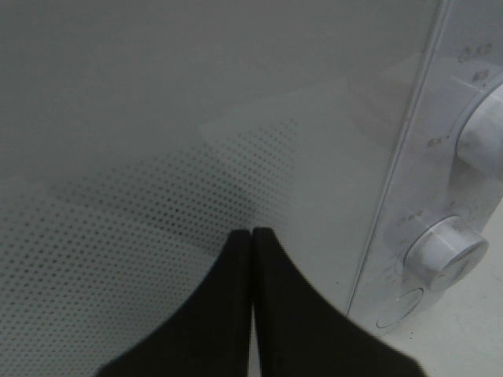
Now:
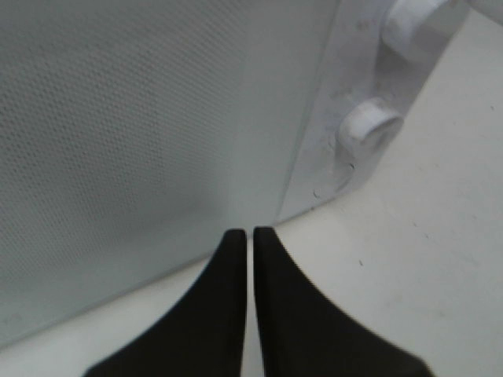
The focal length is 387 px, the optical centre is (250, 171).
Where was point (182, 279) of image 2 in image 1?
out of view
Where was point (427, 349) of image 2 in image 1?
out of view
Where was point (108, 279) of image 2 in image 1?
out of view
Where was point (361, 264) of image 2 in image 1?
out of view
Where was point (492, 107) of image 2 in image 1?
out of view
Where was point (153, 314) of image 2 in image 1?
out of view
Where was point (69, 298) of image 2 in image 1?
out of view
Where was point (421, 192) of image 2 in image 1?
out of view
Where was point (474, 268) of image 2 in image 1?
out of view
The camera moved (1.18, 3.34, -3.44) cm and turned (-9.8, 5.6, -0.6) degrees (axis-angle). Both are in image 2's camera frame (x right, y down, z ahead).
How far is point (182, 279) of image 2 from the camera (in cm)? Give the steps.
Same point in image 1: out of view, so can't triangulate
Estimated depth ≈ 27.9 cm
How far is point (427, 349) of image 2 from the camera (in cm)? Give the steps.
Same point in image 1: out of view, so can't triangulate
Estimated depth ≈ 26.3 cm
